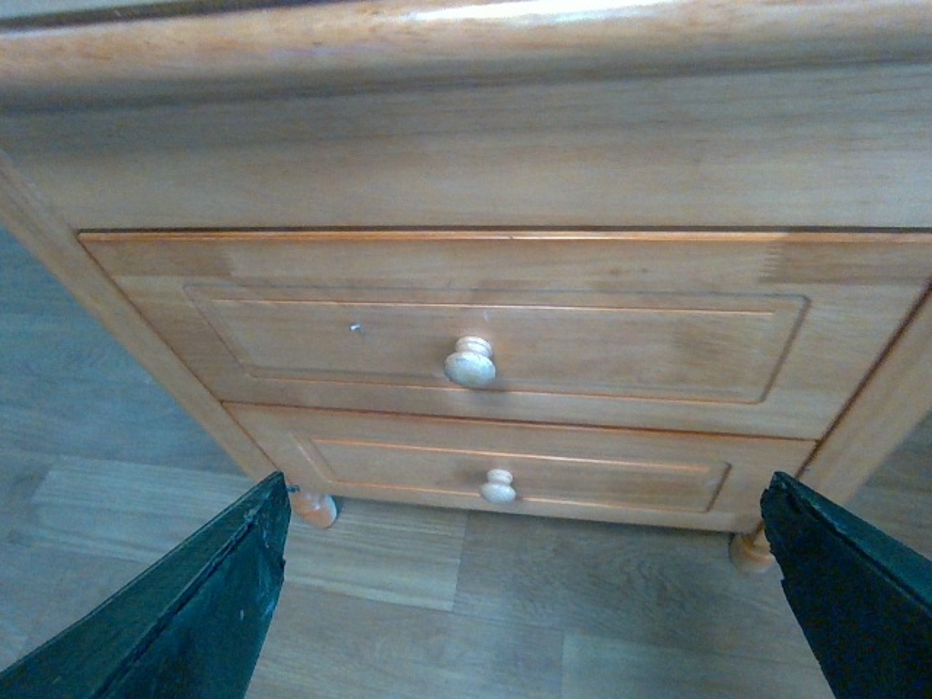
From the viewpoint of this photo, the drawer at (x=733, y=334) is 25.4 centimeters away.
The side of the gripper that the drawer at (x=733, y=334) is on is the right.
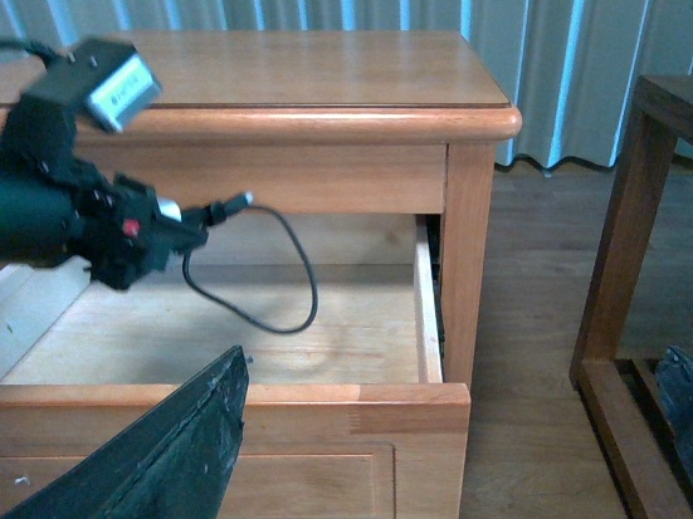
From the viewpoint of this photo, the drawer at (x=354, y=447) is 26.3 centimeters away.
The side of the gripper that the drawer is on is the left.
